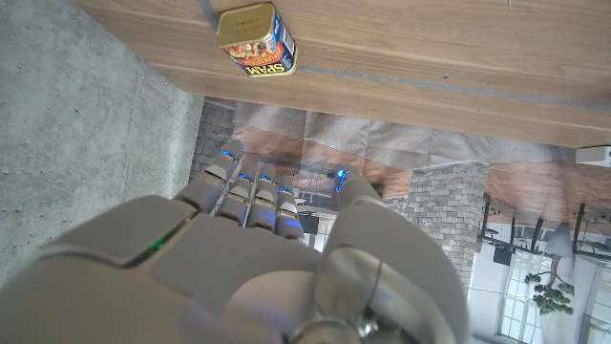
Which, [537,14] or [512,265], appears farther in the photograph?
[512,265]

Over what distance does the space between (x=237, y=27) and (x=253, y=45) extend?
0.116 ft

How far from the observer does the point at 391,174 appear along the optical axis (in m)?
0.712

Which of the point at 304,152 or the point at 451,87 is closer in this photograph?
the point at 451,87

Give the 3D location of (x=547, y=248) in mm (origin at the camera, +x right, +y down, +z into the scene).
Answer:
(884, 238, 760)

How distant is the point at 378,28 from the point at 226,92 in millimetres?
451

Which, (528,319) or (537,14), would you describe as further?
(528,319)

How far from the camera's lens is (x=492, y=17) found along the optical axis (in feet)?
0.858

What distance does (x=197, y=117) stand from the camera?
0.680m

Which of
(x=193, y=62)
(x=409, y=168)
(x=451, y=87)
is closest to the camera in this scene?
(x=451, y=87)

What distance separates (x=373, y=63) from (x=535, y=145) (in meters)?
0.787

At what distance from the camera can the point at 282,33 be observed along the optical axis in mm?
296

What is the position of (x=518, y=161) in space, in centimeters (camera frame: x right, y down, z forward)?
(76.6, -4.9, 74.4)

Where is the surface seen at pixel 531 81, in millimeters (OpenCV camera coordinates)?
(412, -158, 379)

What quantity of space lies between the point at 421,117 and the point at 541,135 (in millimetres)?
361

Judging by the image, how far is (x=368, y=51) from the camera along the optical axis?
1.154ft

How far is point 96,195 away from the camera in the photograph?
41.2cm

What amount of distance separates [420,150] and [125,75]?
83.1 centimetres

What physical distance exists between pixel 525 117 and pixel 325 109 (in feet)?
1.634

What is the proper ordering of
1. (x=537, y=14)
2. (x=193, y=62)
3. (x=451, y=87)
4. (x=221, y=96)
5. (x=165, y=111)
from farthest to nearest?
(x=221, y=96) > (x=165, y=111) > (x=193, y=62) > (x=451, y=87) > (x=537, y=14)

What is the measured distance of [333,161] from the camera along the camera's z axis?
27.56 inches

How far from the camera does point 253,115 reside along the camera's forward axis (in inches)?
26.56

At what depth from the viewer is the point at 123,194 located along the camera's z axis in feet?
1.566
